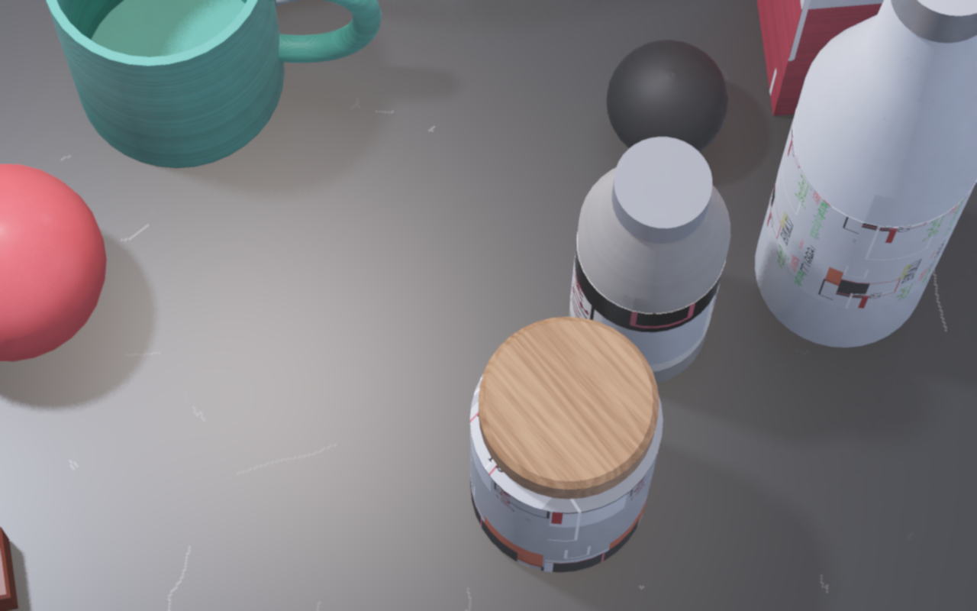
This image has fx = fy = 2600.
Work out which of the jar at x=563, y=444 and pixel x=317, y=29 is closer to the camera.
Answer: jar at x=563, y=444
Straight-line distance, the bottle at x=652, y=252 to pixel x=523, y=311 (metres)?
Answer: 0.115
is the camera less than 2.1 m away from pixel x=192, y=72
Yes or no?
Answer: yes
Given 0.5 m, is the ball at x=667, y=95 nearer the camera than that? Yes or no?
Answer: no
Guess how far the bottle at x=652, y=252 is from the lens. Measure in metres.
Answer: 0.803
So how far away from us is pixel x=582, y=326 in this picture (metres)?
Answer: 0.799
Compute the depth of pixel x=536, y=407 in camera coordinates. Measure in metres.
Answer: 0.791
